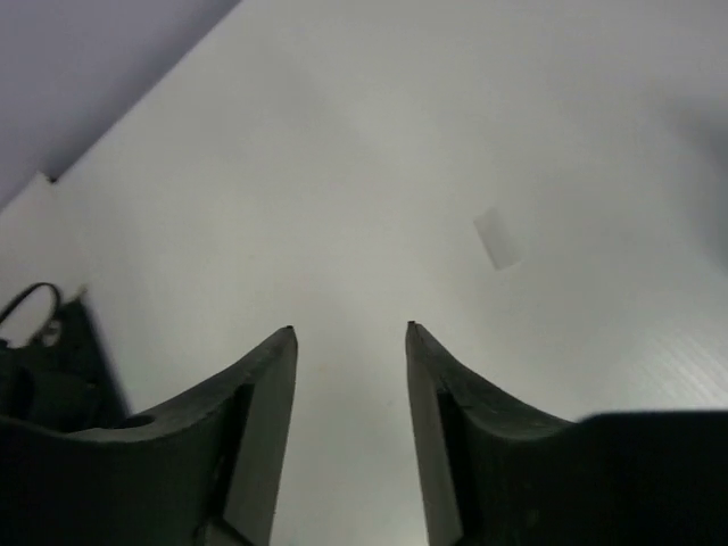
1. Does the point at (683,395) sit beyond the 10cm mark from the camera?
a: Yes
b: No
a
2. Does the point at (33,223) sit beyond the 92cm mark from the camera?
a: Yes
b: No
b
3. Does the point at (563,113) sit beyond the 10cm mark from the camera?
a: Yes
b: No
a
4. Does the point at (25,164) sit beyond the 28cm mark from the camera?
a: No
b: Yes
b
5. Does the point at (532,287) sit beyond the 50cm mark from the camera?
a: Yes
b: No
b
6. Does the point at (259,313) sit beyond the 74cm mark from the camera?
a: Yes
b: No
b
